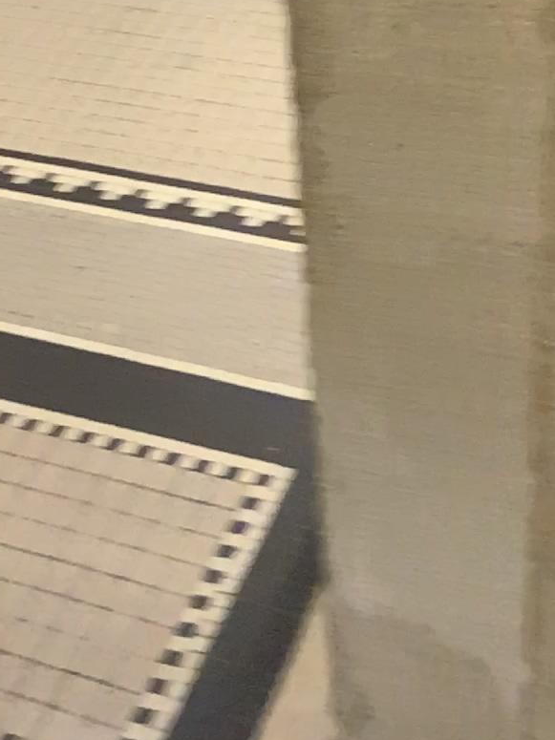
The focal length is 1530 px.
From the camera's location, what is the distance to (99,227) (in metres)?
2.30

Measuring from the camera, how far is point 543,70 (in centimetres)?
82

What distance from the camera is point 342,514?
43.6 inches

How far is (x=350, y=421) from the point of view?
104 centimetres

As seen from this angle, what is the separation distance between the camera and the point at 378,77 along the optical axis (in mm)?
847

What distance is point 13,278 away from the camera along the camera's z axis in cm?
222

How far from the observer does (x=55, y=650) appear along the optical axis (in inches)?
68.0

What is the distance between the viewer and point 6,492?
1.90 m
